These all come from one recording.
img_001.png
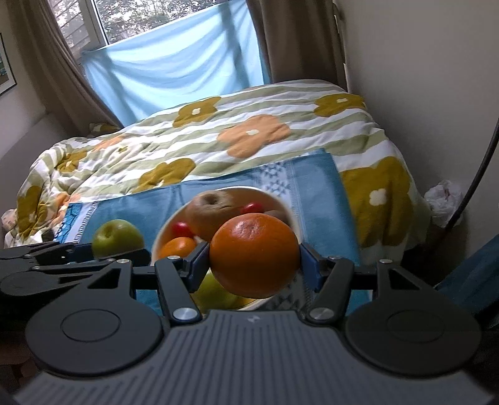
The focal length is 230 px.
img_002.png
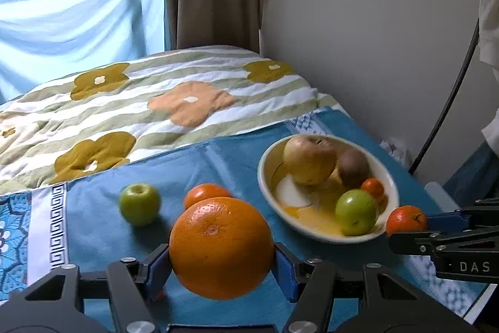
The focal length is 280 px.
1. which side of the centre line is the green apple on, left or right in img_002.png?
left
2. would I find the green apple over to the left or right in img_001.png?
left
